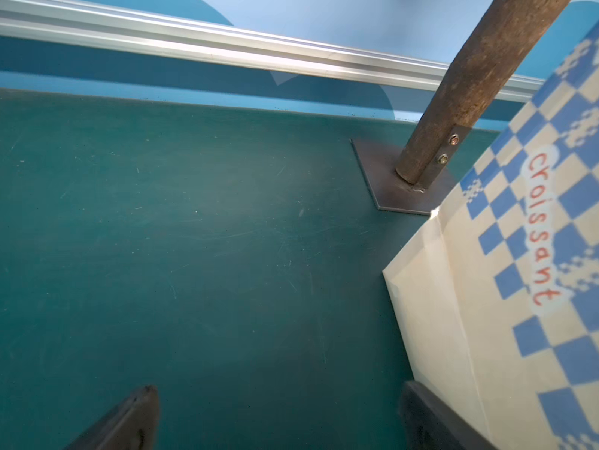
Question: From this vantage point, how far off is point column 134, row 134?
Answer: Approx. 27.4 centimeters.

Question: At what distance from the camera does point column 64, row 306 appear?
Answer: Approx. 15.1 centimeters.

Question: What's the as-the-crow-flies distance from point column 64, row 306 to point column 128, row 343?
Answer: Approx. 5.1 centimeters.

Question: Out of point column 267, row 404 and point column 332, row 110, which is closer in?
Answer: Point column 267, row 404.

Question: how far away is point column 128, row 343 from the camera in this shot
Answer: Approx. 14.7 centimeters.

